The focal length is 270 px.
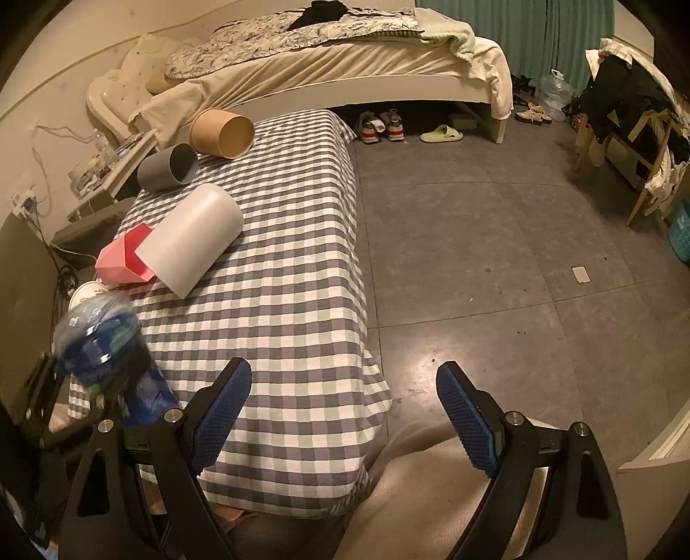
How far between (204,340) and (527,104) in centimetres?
247.9

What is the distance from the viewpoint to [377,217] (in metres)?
0.935

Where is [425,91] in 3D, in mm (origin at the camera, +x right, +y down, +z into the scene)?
(367, -901, 918)

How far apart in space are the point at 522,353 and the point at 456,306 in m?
0.247

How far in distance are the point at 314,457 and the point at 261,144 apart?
1.383 ft

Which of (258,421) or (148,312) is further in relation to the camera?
(148,312)

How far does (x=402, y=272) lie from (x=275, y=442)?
27.58 inches

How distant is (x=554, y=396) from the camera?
1.737 feet

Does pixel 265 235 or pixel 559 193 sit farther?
pixel 559 193

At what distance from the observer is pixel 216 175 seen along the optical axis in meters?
0.345

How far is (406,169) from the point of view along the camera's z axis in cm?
106.4

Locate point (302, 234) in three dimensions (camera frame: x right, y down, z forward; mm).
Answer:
(-40, -52, 248)

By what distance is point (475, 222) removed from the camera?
2.838 feet

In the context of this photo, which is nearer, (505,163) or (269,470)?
(269,470)

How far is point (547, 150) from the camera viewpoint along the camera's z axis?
1099mm

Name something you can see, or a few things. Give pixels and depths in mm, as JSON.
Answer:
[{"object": "large white cup", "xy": [189, 241], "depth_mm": 199}, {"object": "grey cup", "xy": [168, 169], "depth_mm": 302}, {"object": "bed", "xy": [346, 65], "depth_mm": 841}, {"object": "brown paper cup", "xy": [223, 132], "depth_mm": 310}]

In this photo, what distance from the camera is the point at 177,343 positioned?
209mm

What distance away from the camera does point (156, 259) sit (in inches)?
7.16
